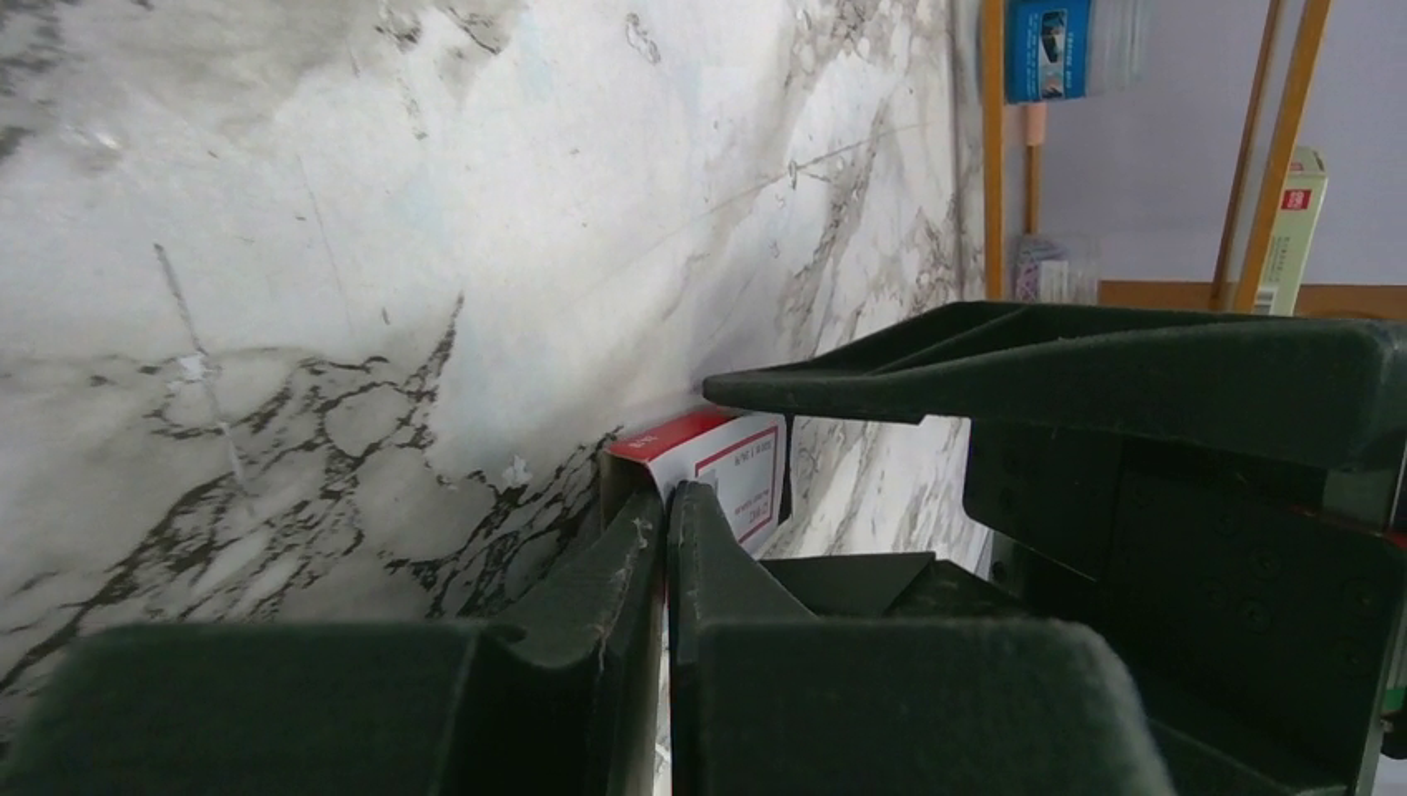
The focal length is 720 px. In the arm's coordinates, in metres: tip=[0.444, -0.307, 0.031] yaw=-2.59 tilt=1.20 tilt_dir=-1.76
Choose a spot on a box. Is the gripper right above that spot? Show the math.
Box: at (730, 473)
Spot straight below the gripper: (630, 491)
Error right in the image ≈ 0.025 m
Error up in the image ≈ 0.001 m
Image right, in the arm's axes = (cos(yaw), sin(yaw)) = (cos(-2.59), sin(-2.59)) = (-0.852, -0.524)
Image up, in the arm's axes = (-sin(yaw), cos(yaw)) = (0.524, -0.852)
Move = error right · image right + error up · image up = 0.025 · (-0.852, -0.524) + 0.001 · (0.524, -0.852) = (-0.021, -0.014) m
New position = tip + move = (0.444, -0.307) + (-0.021, -0.014) = (0.423, -0.321) m
Length of the move = √((-0.021)² + (-0.014)²) = 0.025 m
Lined up (within 0.02 m)? 0.025 ≥ 0.02, so no
